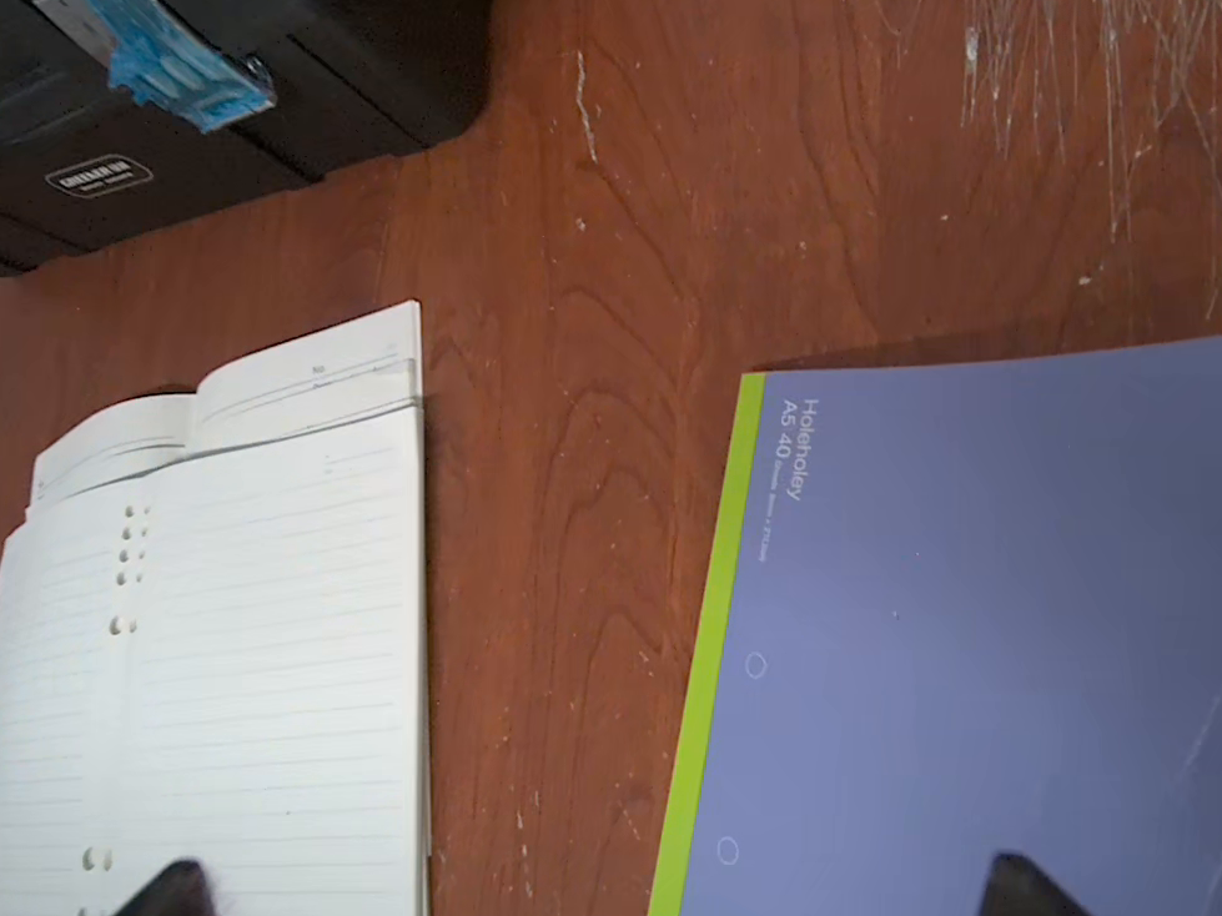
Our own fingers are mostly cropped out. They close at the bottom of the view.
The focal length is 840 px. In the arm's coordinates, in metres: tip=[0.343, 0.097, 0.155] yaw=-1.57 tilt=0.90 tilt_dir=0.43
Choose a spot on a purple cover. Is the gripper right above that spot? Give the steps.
Purple cover: at (999, 668)
Spot straight below the gripper: (874, 818)
Offset right in the picture ≈ 0.034 m
Offset up in the picture ≈ 0.034 m
Picture right, in the arm's axes = (cos(yaw), sin(yaw)) = (cos(-1.57), sin(-1.57)) = (0.001, -1.000)
Picture up, in the arm's axes = (-sin(yaw), cos(yaw)) = (1.000, 0.001)
Move = offset right × picture right + offset up × picture up = 0.034 × (0.001, -1.000) + 0.034 × (1.000, 0.001) = (0.034, -0.034) m
Target = tip + move = (0.343, 0.097) + (0.034, -0.034) = (0.377, 0.063) m
Distance to move = √(0.034² + (-0.034)²) = 0.048 m
Lined up (within 0.02 m)? 0.048 ≥ 0.02, so no
